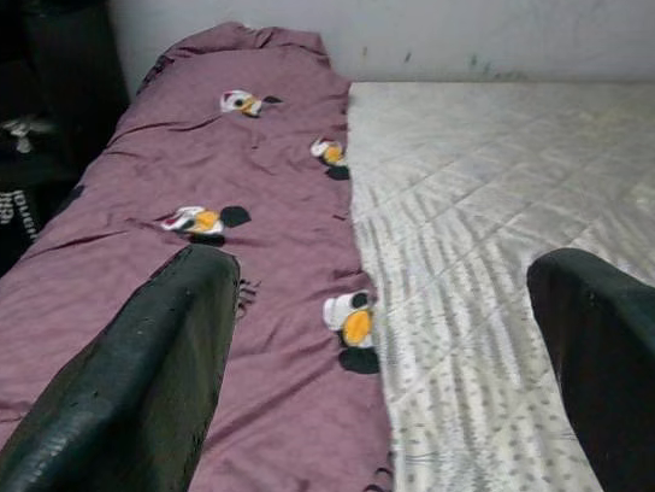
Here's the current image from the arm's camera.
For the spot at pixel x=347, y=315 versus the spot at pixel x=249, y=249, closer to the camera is the spot at pixel x=347, y=315.
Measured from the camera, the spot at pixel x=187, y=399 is 0.07 meters away.
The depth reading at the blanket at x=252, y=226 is 0.77 meters.
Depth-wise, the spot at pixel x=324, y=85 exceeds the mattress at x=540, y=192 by 0.31 meters.
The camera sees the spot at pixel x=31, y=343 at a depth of 0.59 meters.
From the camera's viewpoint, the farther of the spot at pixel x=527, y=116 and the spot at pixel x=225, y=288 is the spot at pixel x=527, y=116.
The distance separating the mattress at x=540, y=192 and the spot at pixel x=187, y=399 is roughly 0.89 meters.
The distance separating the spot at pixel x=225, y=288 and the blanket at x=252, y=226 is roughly 0.68 meters.
